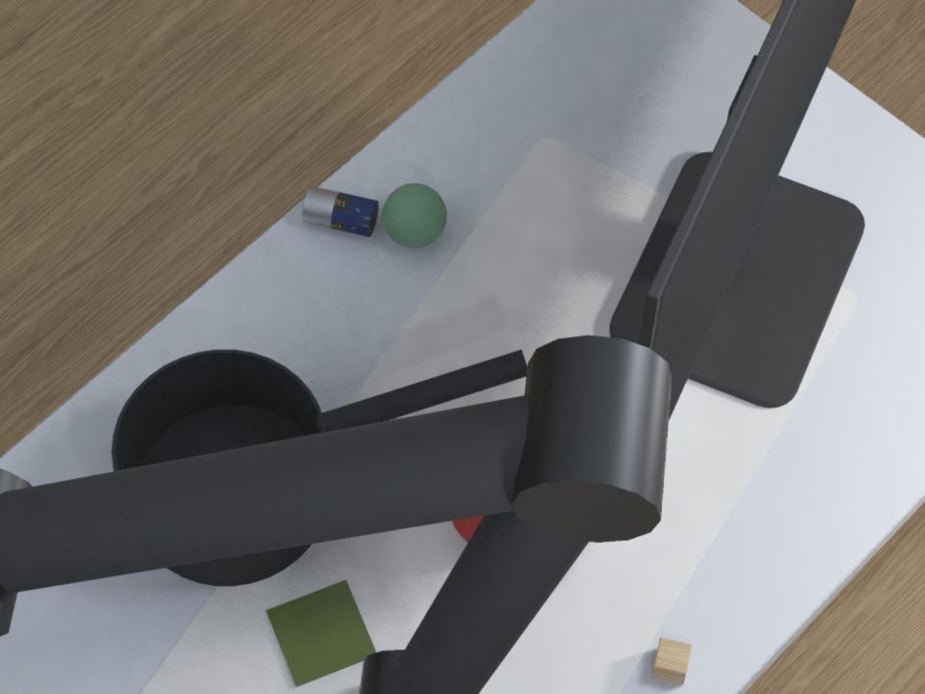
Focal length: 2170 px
Operator: Farther one, the monitor near (721, 224) or the ball near (414, 215)?
Robot: The ball
Operator: For the spot at (205, 185) and the spot at (222, 403), which is farther from the camera?
Robot: The spot at (205, 185)
Operator: Need depth of the battery near (340, 211) from the camera.
Robot: 1.89 m
Operator: Give me the range from the camera to the tile near (321, 632).
Robot: 1.74 m
Operator: Please report the distance between the lens and the spot at (768, 160).
Robot: 1.71 m
